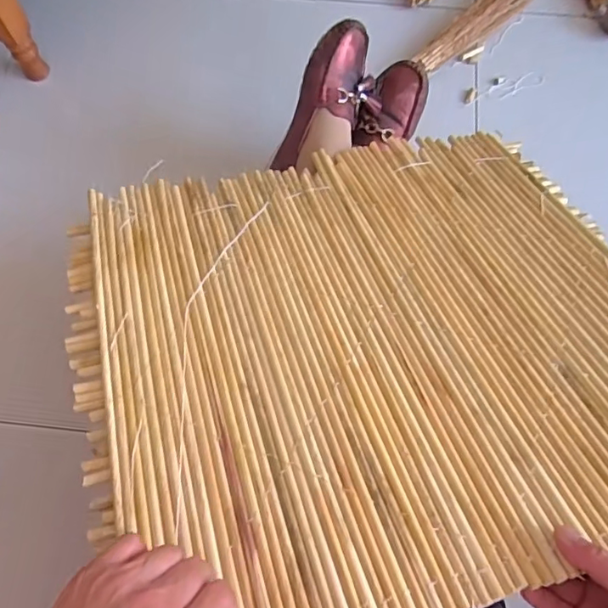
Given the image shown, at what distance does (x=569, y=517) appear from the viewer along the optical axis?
0.346m

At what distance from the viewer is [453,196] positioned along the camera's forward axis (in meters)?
0.566

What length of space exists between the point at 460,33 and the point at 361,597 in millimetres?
860

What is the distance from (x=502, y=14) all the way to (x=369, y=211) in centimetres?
58.7

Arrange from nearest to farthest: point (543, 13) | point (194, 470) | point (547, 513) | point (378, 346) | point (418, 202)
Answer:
point (547, 513)
point (194, 470)
point (378, 346)
point (418, 202)
point (543, 13)

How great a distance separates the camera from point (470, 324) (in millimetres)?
455

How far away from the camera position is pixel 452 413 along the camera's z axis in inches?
15.88

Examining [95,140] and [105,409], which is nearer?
[105,409]

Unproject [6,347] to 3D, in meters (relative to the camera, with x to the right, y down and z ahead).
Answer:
(-0.475, 0.070, 0.829)

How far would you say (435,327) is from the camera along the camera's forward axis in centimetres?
45.7

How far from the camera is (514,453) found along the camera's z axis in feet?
1.240

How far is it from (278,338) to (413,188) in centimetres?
23.8

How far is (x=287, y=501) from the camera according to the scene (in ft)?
1.204

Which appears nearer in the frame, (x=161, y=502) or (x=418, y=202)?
(x=161, y=502)

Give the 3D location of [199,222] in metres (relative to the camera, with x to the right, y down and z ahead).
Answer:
(-0.111, -0.085, 0.560)

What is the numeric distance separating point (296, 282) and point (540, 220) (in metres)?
0.250

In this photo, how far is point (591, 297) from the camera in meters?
0.464

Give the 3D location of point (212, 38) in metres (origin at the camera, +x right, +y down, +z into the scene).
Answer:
(-0.170, -0.491, 1.001)

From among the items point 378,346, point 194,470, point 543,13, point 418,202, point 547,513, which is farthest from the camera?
point 543,13

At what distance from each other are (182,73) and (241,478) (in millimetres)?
861

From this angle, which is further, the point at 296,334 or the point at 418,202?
the point at 418,202

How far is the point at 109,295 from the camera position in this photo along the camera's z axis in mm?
496

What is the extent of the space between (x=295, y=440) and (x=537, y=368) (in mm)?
201
